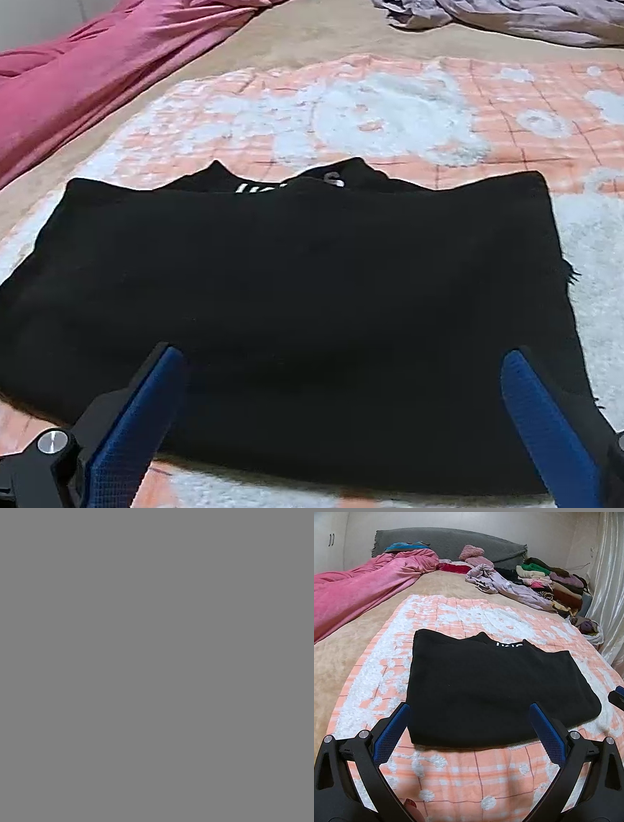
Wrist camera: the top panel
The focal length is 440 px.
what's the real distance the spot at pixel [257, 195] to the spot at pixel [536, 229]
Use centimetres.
~22 centimetres.
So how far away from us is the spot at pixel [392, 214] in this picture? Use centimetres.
~31 centimetres.
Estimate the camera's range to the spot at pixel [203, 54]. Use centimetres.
~92 centimetres.
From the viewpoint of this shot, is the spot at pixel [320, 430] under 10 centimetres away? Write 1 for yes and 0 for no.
0
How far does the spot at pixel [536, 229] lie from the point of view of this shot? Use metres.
~0.26 metres.
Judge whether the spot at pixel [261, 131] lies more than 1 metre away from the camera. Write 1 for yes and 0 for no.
0
